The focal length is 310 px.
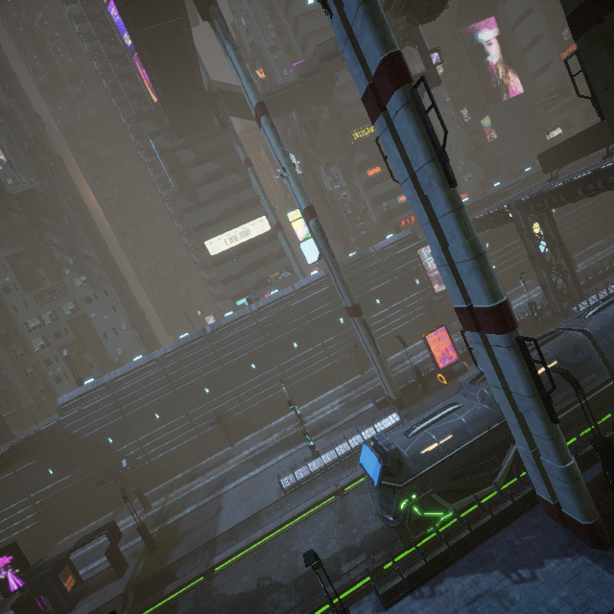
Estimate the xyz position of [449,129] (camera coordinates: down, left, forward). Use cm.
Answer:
(-3193, -2570, 5538)

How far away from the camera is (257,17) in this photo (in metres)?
48.1

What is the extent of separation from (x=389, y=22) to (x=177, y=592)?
44.0 meters

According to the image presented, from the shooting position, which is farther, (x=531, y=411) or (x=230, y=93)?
(x=230, y=93)

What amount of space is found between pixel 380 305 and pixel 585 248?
3320 centimetres

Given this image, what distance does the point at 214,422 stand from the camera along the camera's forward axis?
3284 centimetres

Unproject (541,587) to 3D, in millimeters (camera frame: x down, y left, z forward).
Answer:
(10269, -8584, 11234)

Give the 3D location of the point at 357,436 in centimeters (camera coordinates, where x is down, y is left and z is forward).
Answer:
(1048, -409, 2494)

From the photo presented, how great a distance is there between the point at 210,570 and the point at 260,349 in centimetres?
2085

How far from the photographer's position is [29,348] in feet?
149

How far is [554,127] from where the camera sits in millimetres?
72125

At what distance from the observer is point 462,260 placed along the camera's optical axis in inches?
428

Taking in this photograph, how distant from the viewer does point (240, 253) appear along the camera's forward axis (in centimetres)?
4944

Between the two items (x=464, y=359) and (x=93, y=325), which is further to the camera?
(x=93, y=325)

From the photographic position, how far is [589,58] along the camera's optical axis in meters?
13.4

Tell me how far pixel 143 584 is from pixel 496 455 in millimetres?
24776

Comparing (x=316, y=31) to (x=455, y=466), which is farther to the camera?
(x=316, y=31)

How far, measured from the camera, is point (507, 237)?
1704 inches

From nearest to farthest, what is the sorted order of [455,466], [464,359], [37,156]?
[455,466] < [464,359] < [37,156]

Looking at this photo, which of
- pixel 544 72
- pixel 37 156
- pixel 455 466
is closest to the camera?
pixel 455 466

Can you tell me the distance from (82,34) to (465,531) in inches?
3114

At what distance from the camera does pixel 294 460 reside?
89.5ft

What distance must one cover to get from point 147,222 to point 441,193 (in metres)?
75.7
